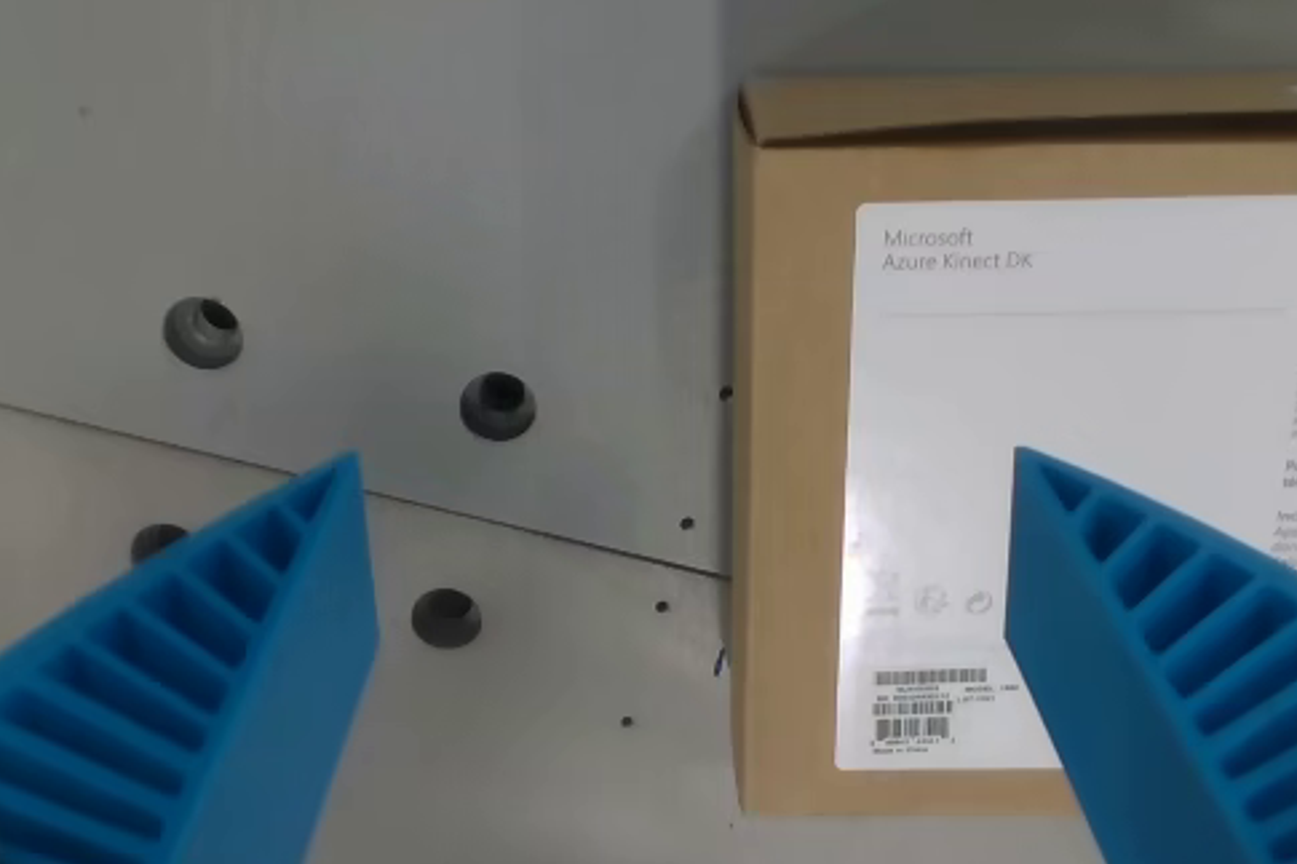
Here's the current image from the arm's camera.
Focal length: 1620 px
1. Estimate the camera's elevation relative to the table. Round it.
It's 0.36 meters up.
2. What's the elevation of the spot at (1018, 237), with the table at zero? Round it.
Its height is 0.06 meters.
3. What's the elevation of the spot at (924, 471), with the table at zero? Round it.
It's 0.06 meters up.
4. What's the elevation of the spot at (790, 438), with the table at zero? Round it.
Its height is 0.06 meters.
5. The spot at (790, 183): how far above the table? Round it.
It's 0.06 meters up.
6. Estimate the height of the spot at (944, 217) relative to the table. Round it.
It's 0.06 meters up.
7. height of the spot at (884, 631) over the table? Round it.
Its height is 0.06 meters.
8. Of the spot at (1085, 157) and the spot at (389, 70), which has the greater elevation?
The spot at (1085, 157) is higher.
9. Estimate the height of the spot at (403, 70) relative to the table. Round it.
It's 0.00 meters up.
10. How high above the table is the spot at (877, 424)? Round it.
Its height is 0.06 meters.
